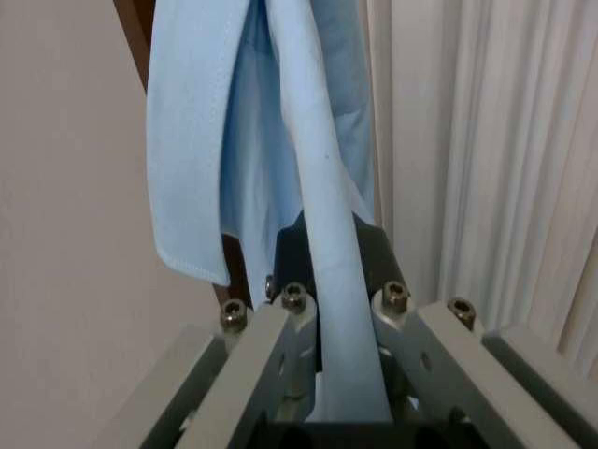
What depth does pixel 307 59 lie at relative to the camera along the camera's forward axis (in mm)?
122

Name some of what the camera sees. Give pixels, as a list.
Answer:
- shirt (308, 168)
